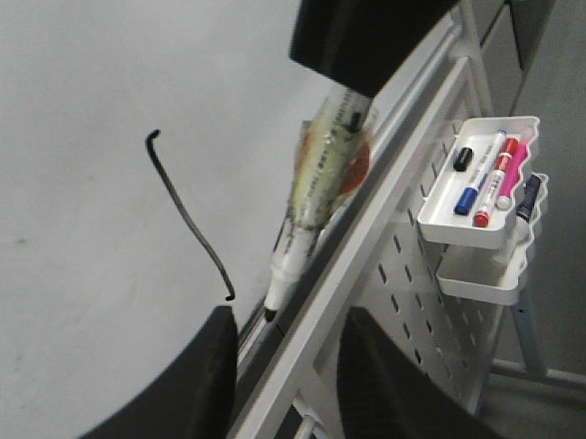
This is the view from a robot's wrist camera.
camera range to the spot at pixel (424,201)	52.0 cm
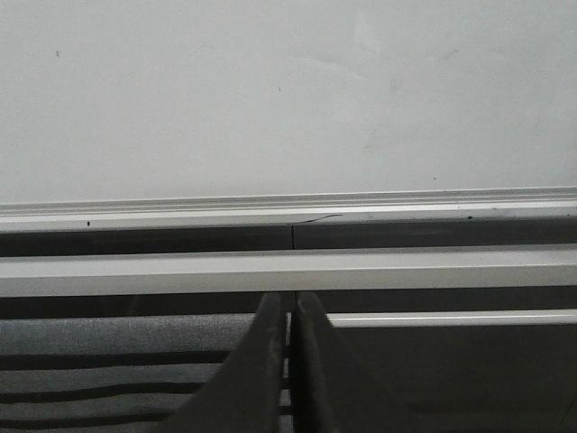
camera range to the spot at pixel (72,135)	22.0 cm
